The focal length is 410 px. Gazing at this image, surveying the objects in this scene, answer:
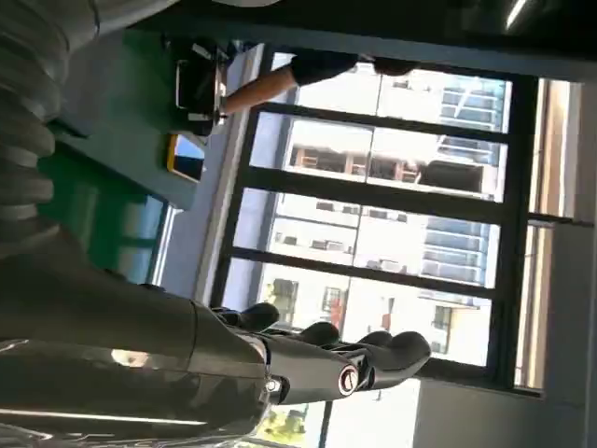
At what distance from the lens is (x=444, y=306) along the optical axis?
2.724 meters

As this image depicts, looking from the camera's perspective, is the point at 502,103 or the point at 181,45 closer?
the point at 181,45

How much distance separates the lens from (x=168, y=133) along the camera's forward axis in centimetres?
78.5

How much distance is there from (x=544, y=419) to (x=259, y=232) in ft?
7.491

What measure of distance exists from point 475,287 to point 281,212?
1461mm

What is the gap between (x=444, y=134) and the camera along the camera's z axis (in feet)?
9.250

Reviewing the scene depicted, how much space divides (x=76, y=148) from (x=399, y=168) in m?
2.531

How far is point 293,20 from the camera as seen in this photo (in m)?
0.478

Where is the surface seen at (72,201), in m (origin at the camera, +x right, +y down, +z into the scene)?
(-0.343, -0.035, 0.634)

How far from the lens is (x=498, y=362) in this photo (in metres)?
2.631

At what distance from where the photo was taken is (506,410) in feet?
8.399

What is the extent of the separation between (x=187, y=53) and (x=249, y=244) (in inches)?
88.94

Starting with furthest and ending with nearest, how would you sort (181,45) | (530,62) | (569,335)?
(569,335), (181,45), (530,62)

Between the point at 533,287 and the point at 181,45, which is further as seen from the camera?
the point at 533,287

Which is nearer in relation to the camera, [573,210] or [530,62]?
[530,62]

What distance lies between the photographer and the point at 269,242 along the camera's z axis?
2.940 metres

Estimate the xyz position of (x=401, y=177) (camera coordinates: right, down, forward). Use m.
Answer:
(0.738, -0.329, 2.844)

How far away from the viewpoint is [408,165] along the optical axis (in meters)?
2.844

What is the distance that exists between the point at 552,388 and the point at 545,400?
0.308 feet

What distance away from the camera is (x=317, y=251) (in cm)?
289.2

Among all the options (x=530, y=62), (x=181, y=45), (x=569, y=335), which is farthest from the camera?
(x=569, y=335)

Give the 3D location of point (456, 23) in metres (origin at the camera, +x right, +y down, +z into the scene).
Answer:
(0.183, -0.232, 0.455)
